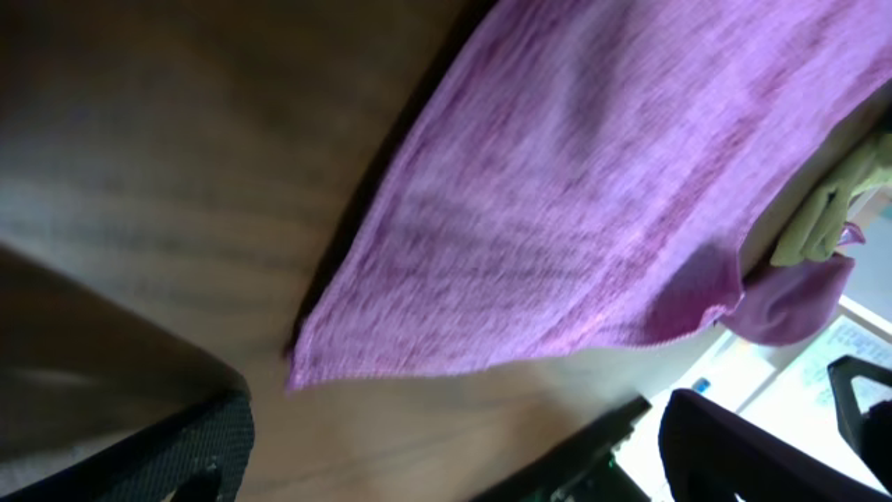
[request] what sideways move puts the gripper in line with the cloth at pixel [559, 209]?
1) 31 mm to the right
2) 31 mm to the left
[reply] 1) 31 mm to the right
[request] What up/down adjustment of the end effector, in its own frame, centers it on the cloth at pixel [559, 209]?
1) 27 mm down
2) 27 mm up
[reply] 2) 27 mm up
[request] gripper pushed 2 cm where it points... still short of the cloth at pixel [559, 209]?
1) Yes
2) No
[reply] 1) Yes
